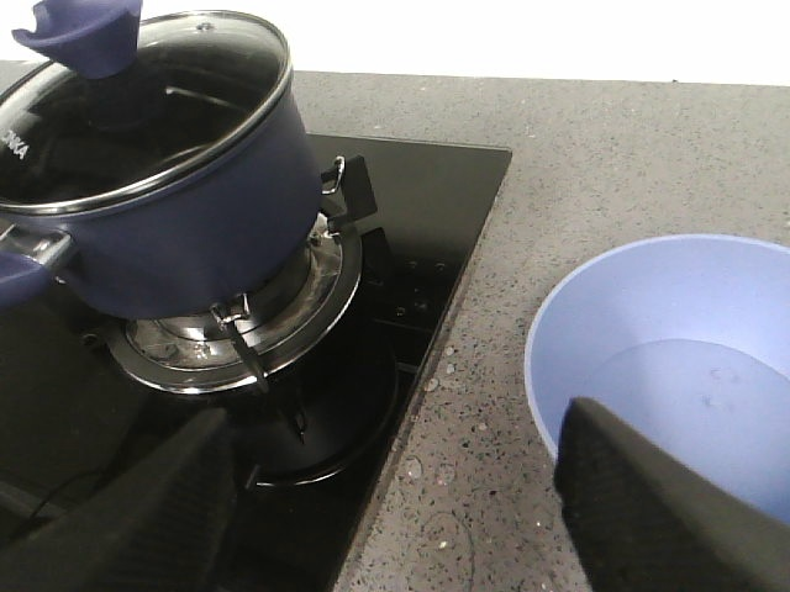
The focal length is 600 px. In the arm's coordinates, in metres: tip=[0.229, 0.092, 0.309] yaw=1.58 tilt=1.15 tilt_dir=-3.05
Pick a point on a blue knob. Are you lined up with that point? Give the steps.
Blue knob: at (89, 36)
Spot straight below the gripper: below the image
Error right in the image ≈ -0.130 m
Error up in the image ≈ 0.211 m
Image right, in the arm's axes = (cos(yaw), sin(yaw)) = (cos(1.58), sin(1.58)) = (-0.009, 1.000)
Image up, in the arm's axes = (-sin(yaw), cos(yaw)) = (-1.000, -0.009)
Move = error right × image right + error up × image up = -0.130 × (-0.009, 1.000) + 0.211 × (-1.000, -0.009) = (-0.210, -0.132) m
Goal = tip + move = (0.229, 0.092) + (-0.210, -0.132) = (0.019, -0.040) m
Length of the move = √((-0.210)² + (-0.132)²) = 0.248 m
Lined up (within 0.02 m)? 0.248 ≥ 0.02, so no
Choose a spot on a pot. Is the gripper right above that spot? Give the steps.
Pot: at (161, 175)
Spot straight below the gripper: below the image
Error right in the image ≈ -0.103 m
Error up in the image ≈ 0.154 m
Image right, in the arm's axes = (cos(yaw), sin(yaw)) = (cos(1.58), sin(1.58)) = (-0.009, 1.000)
Image up, in the arm's axes = (-sin(yaw), cos(yaw)) = (-1.000, -0.009)
Move = error right × image right + error up × image up = -0.103 × (-0.009, 1.000) + 0.154 × (-1.000, -0.009) = (-0.153, -0.104) m
Goal = tip + move = (0.229, 0.092) + (-0.153, -0.104) = (0.076, -0.012) m
Length of the move = √((-0.153)² + (-0.104)²) = 0.185 m
Lined up (within 0.02 m)? 0.185 ≥ 0.02, so no
